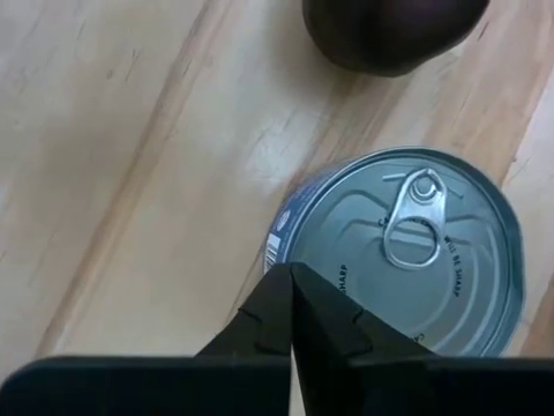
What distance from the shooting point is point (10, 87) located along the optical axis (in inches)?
4.51

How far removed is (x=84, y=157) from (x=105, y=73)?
29mm

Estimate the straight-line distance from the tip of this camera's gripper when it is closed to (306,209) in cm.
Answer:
2.2

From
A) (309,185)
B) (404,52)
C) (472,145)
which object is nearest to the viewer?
(404,52)

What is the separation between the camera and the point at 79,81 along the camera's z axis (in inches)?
4.70

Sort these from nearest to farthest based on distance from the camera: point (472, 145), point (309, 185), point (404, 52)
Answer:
1. point (404, 52)
2. point (309, 185)
3. point (472, 145)

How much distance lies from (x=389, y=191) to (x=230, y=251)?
0.059m

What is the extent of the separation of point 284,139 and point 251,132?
0.041 feet

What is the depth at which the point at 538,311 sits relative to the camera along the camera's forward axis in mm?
170

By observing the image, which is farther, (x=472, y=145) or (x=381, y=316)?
(x=472, y=145)

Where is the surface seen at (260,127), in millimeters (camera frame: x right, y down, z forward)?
(-6, -29, 135)

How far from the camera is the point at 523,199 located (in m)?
0.164

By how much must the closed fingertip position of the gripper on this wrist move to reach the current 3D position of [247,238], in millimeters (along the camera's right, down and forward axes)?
(-15, -9, 27)

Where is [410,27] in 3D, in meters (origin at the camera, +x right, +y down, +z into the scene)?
(0.036, -0.048, 0.102)

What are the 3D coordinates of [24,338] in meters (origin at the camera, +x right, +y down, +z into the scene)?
(-0.086, 0.044, 0.121)

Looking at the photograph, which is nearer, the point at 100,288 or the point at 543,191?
the point at 100,288

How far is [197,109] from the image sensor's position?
5.09 inches

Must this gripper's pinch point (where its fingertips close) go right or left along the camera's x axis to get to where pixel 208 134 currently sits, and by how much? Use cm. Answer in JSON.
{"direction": "left", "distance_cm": 2.8}

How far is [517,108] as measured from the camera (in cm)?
16.0

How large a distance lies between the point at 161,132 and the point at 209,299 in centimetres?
6.2

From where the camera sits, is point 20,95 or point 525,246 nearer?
point 20,95

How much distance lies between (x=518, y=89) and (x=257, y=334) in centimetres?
15.8

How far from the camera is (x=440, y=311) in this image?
126 millimetres

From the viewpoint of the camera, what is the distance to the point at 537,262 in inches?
6.63

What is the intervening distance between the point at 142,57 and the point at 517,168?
15.5 cm

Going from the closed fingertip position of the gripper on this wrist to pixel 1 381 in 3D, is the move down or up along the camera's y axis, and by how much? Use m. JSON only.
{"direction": "down", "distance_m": 0.039}

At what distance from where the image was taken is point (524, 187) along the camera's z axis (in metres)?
0.164
